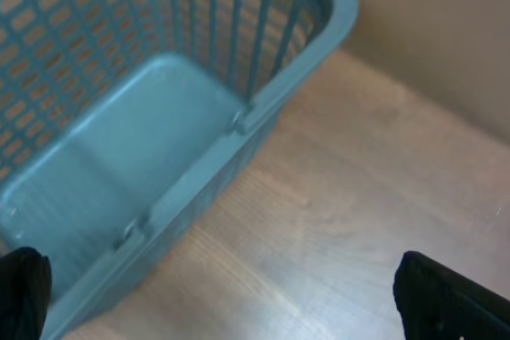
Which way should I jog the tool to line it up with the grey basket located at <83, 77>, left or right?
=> Left.
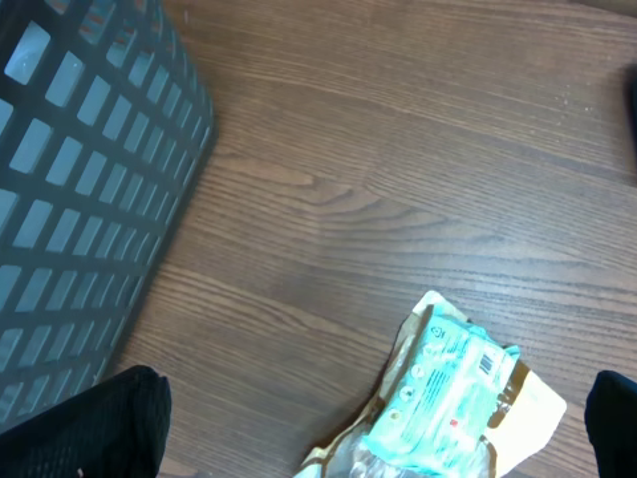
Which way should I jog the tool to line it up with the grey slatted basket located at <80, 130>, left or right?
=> Left.
